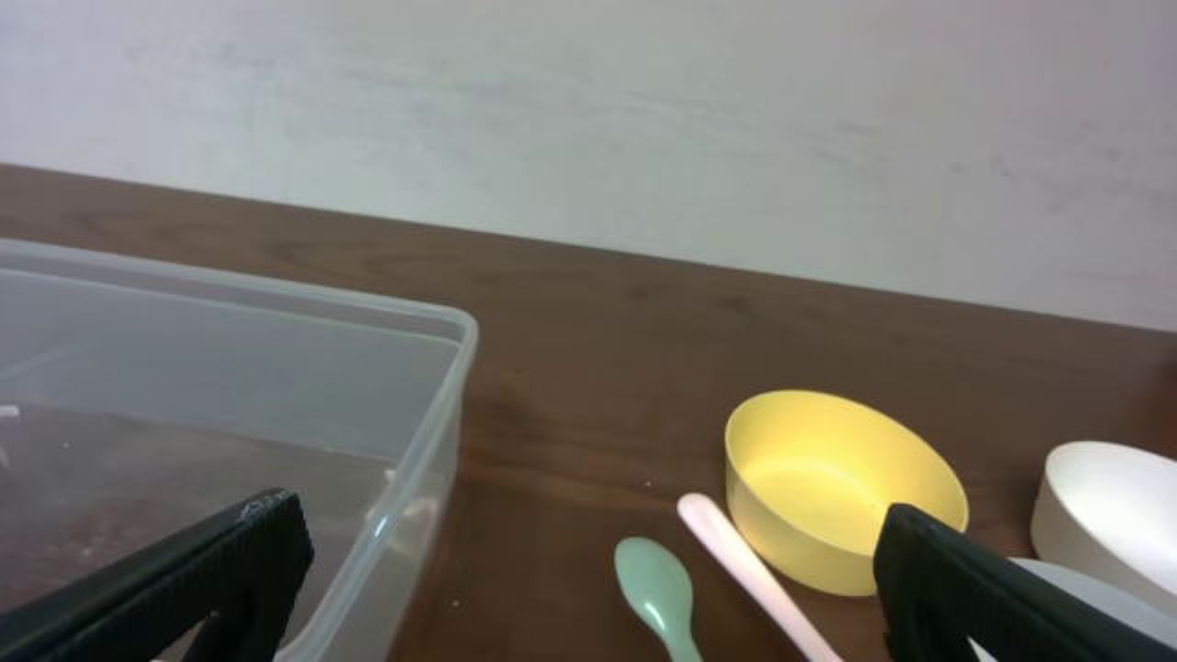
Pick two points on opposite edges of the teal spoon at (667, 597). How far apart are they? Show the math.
Actual size ≈ 2.9 cm
Opposite edges: (637, 613), (690, 586)
Size in pixels = sqrt((690 - 637)^2 + (613 - 586)^2) = 59 px
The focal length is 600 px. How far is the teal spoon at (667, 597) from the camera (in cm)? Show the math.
Depth = focal length * actual size / size in pixels = 600 * 2.9 / 59 = 29.5 cm
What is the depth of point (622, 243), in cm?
60.4
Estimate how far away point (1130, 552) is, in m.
0.328
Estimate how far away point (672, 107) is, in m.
0.534
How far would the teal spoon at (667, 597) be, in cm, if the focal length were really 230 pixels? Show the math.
Depth = focal length * actual size / size in pixels = 230 * 2.9 / 59 = 11.3 cm
